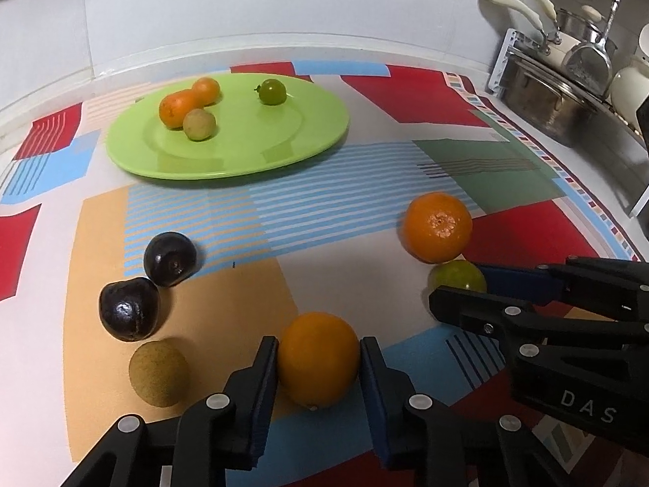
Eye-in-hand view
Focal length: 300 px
Operator: How much is the width of the orange at pixel (317, 348), in centimeters?
Robot: approximately 3.0 cm
Operator: I need to know which of the green plate and the orange at pixel (317, 348) is farther from the camera.
Robot: the green plate
